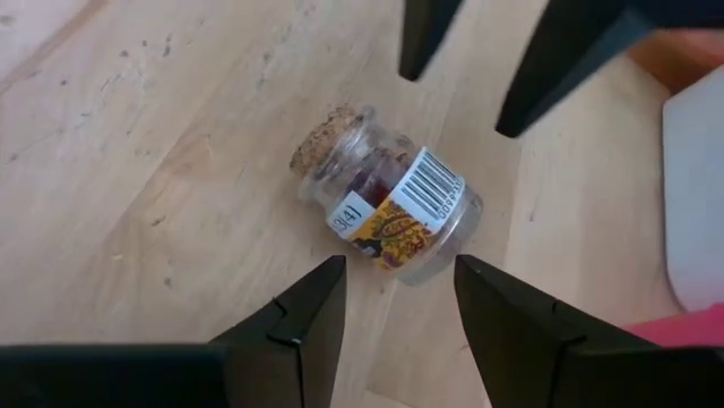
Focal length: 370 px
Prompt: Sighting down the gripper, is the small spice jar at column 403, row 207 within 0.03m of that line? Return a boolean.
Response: True

